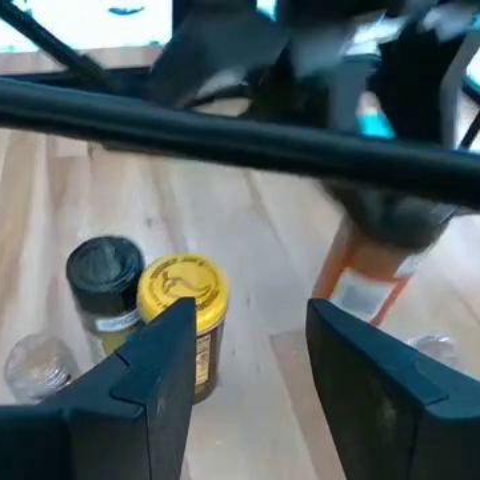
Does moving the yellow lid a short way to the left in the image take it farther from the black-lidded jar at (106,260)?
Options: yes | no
no
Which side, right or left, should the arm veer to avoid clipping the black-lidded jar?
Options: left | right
right
